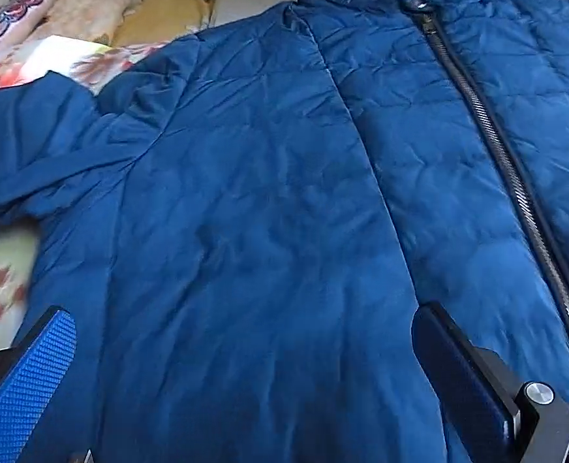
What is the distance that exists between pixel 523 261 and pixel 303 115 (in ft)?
0.491

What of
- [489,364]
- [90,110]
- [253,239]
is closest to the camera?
[489,364]

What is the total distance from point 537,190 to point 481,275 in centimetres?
6.4

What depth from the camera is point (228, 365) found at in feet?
0.472

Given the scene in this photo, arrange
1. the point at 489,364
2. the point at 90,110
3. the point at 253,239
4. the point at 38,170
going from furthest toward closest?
1. the point at 90,110
2. the point at 38,170
3. the point at 253,239
4. the point at 489,364

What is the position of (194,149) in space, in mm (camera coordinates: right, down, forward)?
(-53, -48, 230)

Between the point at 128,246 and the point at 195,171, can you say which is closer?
the point at 128,246

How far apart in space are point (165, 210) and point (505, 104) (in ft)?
0.695

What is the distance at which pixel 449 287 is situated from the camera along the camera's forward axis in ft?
0.500

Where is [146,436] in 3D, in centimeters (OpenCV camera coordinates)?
(-5.0, 7.8, 13.2)

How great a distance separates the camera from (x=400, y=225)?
6.97 inches

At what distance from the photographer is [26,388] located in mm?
74

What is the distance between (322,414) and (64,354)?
0.275ft

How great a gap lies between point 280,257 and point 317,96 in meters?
0.120

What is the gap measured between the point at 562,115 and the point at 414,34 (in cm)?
13.3

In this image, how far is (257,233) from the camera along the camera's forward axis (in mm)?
187

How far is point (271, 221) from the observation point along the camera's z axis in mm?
190

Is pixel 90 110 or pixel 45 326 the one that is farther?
pixel 90 110

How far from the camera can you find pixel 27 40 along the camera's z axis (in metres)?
0.660

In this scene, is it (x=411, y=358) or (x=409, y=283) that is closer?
(x=411, y=358)

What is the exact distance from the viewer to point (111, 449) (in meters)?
0.131

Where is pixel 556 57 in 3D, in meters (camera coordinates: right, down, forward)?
(0.213, -0.125, 0.237)

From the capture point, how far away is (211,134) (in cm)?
23.7
